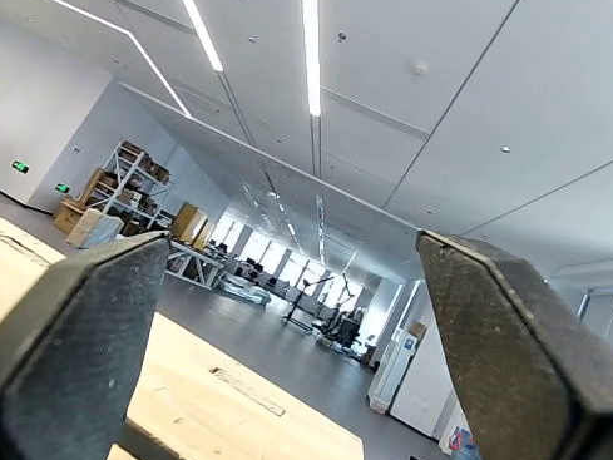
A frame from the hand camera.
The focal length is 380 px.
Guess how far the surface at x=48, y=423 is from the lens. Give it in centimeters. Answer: It's about 6.4 centimetres away.
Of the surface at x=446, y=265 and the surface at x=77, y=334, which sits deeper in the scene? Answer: The surface at x=446, y=265, I'd say.
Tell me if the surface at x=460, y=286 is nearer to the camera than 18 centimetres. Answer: yep
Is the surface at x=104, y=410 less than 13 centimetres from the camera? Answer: yep
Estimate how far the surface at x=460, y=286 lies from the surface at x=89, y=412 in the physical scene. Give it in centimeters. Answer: Somewhere around 7.8 centimetres.
